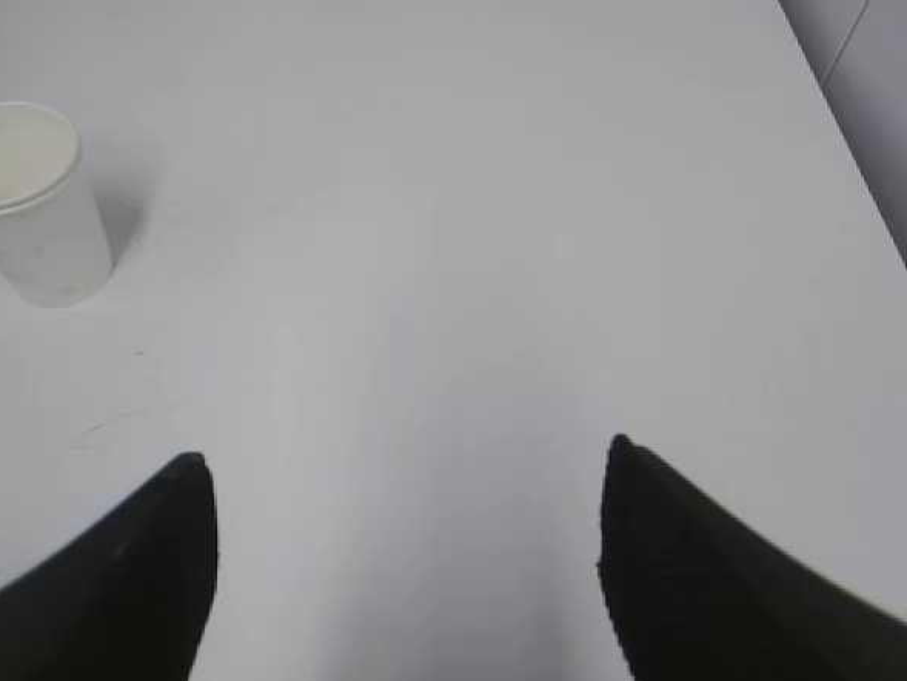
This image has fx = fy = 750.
Question: The cup — depth? Measure in metres. Roughly is fine. Number only.
Answer: 0.35

Question: To aim at the cup, where should the TCP go, across and up or down? Measure in metres. Roughly is fine.
Answer: 0.18 left; 0.00 up

